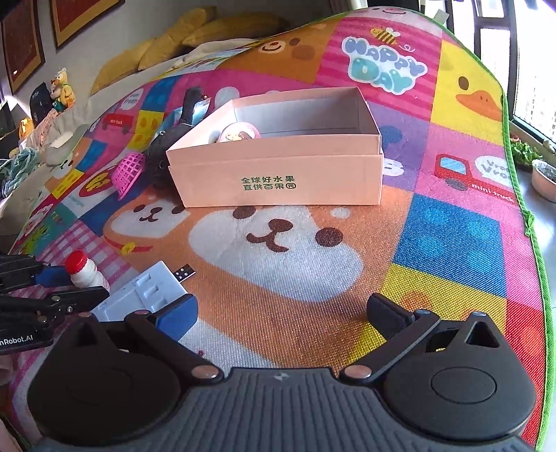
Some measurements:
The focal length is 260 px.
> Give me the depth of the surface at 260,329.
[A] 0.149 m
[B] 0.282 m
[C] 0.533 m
A
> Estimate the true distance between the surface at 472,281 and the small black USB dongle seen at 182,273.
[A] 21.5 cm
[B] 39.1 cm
A
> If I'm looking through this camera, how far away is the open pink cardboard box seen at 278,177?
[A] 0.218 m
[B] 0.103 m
A
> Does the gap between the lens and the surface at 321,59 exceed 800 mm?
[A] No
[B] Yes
A
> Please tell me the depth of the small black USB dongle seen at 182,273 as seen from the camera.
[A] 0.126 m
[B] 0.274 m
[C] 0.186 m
C
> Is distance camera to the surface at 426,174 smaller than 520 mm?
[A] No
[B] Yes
B
